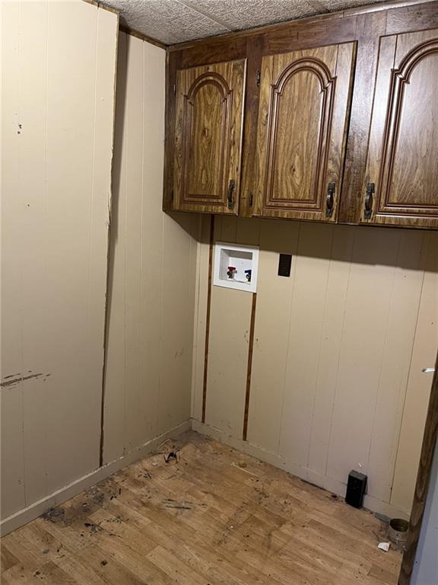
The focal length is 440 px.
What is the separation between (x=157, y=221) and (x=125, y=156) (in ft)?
1.27

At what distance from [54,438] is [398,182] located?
186 cm

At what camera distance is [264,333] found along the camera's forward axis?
8.20ft

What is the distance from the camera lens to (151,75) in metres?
2.24

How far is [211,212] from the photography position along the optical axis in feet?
7.30

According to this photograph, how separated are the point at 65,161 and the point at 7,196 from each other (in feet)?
0.99

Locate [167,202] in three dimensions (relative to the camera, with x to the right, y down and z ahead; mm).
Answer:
(-280, -491, 2396)

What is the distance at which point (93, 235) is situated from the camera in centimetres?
201

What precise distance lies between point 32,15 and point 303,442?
2.32 meters

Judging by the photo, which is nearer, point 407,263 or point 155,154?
point 407,263

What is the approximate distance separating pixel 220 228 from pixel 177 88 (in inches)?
30.7

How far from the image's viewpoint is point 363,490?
2.20 m

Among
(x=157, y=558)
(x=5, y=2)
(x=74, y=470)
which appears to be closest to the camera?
(x=5, y=2)

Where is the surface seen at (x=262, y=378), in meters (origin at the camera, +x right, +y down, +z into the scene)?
(0.25, 0.50, 2.54)

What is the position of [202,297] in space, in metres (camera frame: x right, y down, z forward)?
(-0.10, 0.03, 2.75)

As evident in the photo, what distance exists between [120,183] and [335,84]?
1.09 meters

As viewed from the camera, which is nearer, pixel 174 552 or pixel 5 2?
pixel 5 2

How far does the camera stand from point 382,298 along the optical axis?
2068mm

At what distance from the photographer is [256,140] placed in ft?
6.62

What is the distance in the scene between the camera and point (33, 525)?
1.98 m

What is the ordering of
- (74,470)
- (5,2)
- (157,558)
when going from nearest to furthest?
(5,2), (157,558), (74,470)

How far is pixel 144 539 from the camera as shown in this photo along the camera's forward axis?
76.5 inches

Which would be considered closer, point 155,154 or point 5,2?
point 5,2
